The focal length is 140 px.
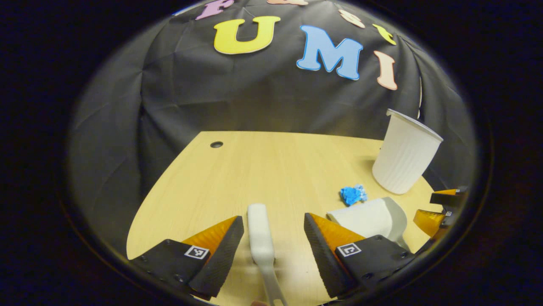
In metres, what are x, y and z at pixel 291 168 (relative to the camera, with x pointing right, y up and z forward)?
(0.064, -0.054, 0.428)

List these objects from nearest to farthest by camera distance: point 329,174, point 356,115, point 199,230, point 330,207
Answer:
1. point 199,230
2. point 330,207
3. point 329,174
4. point 356,115

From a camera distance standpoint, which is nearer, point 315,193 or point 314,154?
point 315,193

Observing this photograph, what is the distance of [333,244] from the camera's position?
74mm

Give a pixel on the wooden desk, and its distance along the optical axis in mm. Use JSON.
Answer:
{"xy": [255, 170], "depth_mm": 407}

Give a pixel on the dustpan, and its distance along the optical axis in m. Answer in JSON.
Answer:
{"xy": [369, 218], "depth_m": 0.219}

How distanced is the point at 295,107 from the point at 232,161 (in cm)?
39.2

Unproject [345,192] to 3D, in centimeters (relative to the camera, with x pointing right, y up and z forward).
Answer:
(19.7, -11.6, 30.7)

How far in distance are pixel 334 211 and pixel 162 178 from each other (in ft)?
1.647

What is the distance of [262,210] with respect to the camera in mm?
240

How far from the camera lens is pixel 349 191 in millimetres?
307

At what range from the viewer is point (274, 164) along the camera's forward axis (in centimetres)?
44.2

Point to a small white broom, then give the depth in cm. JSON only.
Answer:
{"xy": [260, 237], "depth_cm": 18.4}

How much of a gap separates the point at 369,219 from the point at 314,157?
33.4 cm

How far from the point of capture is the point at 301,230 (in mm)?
236

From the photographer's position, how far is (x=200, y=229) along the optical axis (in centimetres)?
21.0

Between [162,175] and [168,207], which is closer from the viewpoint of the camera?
[168,207]

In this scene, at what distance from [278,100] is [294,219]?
53.4 cm

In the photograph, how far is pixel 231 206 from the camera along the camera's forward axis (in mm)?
280

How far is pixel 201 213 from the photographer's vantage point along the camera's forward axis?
0.248 meters
